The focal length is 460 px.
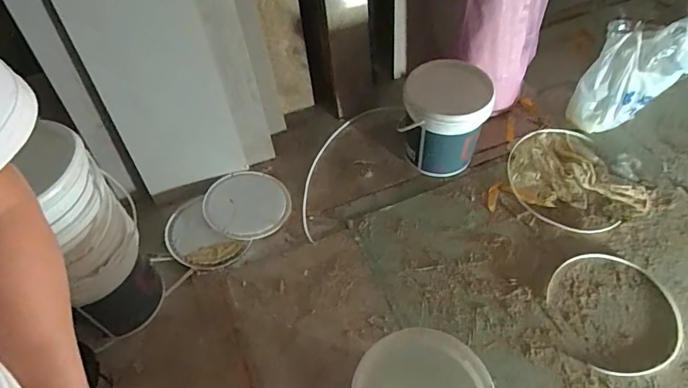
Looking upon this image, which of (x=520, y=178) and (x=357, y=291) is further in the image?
(x=520, y=178)

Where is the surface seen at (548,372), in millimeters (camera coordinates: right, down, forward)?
(593, 517, 1321)

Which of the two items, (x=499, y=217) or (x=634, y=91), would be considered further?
(x=634, y=91)

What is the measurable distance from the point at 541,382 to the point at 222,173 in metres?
1.277

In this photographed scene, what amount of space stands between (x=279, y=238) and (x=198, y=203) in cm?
32.6

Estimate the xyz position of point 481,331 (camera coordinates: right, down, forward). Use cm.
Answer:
(42.3, 42.1, 139.9)

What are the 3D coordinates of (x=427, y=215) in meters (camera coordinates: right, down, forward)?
(0.305, 0.080, 1.658)

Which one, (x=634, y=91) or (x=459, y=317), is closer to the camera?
(x=459, y=317)

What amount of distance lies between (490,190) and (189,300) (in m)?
1.136

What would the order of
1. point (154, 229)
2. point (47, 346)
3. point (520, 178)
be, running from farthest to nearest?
point (520, 178) → point (154, 229) → point (47, 346)

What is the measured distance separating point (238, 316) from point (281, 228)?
0.339 meters

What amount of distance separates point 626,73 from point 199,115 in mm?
1685

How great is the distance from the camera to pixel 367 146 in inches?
74.89

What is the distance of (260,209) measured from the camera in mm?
1645

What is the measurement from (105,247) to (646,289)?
162.1 centimetres

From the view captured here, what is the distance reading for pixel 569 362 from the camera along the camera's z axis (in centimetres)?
133.5

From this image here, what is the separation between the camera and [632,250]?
61.92 inches

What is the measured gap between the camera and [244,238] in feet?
5.207

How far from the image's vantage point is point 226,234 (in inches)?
62.26

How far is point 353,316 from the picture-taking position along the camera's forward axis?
1421mm

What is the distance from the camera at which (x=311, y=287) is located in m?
1.492

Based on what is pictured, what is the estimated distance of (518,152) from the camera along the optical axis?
1896 millimetres

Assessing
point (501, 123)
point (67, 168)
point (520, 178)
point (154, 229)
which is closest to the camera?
point (67, 168)
